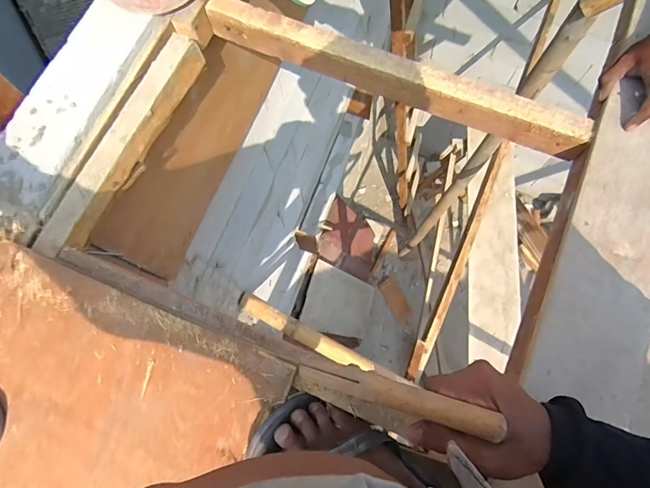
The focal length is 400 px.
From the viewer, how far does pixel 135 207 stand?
28.31 inches

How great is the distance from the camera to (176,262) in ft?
3.075

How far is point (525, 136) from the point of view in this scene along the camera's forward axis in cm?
58.1

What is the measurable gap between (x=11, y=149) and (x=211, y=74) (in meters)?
0.371

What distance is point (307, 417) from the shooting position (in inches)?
17.61

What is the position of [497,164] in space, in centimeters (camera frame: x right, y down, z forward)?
(82.0, -38.1, 185.8)

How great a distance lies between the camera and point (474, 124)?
61.1cm

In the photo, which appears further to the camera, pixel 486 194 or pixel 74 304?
pixel 486 194

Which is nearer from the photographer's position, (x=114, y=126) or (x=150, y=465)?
(x=150, y=465)

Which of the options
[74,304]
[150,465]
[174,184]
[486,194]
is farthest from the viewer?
[486,194]

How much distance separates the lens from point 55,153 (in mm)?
566

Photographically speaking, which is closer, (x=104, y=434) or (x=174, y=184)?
(x=104, y=434)

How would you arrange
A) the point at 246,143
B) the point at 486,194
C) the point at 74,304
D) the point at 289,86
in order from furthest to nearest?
1. the point at 486,194
2. the point at 289,86
3. the point at 246,143
4. the point at 74,304

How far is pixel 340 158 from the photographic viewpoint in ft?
9.522

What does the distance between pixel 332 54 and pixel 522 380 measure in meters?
0.518

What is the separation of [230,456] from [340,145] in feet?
8.317

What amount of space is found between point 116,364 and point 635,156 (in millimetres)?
703

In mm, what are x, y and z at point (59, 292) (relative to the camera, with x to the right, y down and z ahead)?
(-315, 57, 504)

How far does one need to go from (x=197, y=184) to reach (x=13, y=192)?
0.386 m

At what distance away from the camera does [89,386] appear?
47.0 cm

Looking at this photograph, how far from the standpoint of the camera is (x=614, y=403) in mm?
435

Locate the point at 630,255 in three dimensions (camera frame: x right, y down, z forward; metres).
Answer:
(0.378, 0.014, 0.477)

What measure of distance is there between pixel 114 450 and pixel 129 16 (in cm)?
59.1
